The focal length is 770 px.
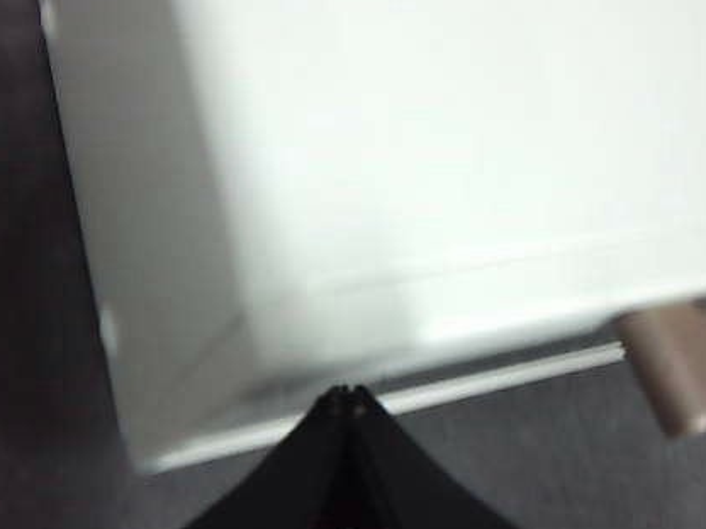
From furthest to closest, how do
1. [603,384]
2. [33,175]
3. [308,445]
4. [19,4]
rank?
[603,384] > [19,4] > [33,175] > [308,445]

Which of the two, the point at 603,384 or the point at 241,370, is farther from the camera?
the point at 603,384

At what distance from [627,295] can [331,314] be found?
6.2 cm

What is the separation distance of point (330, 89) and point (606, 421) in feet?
0.99

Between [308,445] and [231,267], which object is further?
[231,267]

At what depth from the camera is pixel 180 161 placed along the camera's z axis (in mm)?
154

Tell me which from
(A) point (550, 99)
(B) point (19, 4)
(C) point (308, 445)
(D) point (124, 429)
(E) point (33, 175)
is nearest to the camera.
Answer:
(C) point (308, 445)

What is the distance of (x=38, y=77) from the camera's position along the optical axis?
0.34m

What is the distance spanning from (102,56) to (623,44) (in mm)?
137

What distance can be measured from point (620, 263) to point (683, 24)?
0.225ft

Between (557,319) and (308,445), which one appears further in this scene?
(557,319)

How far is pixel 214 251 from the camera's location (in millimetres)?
141

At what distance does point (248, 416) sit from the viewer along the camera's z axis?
0.570ft

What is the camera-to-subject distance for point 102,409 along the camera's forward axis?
30.4 cm

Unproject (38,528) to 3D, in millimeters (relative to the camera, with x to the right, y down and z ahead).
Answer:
(-114, 96, 282)

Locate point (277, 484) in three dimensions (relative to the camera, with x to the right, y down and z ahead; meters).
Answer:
(-0.009, 0.027, 0.095)

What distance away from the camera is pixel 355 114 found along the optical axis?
0.14 meters

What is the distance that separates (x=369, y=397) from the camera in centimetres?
12.4

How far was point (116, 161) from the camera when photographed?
0.22m

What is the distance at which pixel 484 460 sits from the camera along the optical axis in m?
0.36

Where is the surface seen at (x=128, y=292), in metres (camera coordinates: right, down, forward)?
(-0.068, 0.008, 0.232)

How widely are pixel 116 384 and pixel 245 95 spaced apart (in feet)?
0.60

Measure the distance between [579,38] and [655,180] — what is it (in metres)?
0.04
